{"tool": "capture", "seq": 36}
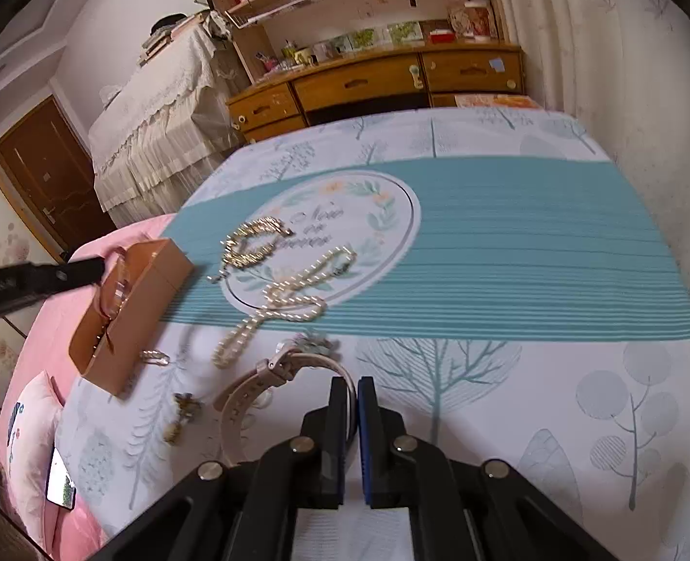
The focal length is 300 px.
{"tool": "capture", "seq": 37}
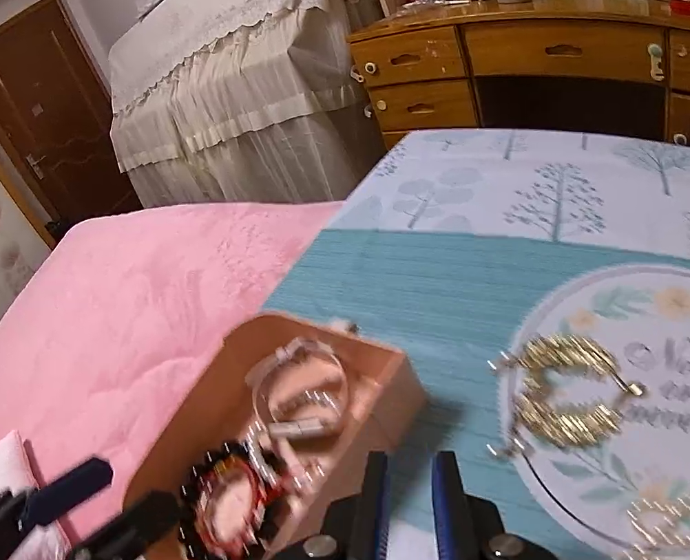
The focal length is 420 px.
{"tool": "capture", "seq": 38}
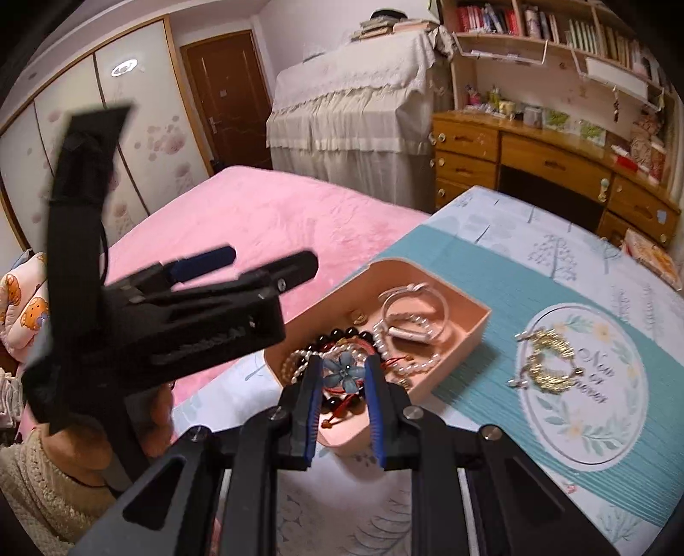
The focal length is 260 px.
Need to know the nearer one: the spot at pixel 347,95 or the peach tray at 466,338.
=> peach tray at 466,338
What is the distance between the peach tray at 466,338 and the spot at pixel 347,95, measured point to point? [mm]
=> 1550
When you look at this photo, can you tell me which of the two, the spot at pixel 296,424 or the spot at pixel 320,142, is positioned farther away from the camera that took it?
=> spot at pixel 320,142
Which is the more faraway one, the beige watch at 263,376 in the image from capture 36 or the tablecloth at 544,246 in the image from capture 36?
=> tablecloth
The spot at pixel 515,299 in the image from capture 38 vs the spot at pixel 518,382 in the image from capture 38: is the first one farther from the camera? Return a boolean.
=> true
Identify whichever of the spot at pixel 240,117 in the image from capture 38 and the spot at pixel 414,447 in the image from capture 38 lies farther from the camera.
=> spot at pixel 240,117 in the image from capture 38
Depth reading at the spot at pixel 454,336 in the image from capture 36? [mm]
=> 165
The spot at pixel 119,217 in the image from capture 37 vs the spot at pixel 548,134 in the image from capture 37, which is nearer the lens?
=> spot at pixel 548,134 in the image from capture 37
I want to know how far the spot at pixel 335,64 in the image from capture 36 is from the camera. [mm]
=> 872
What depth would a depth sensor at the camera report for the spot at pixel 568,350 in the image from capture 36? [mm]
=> 132
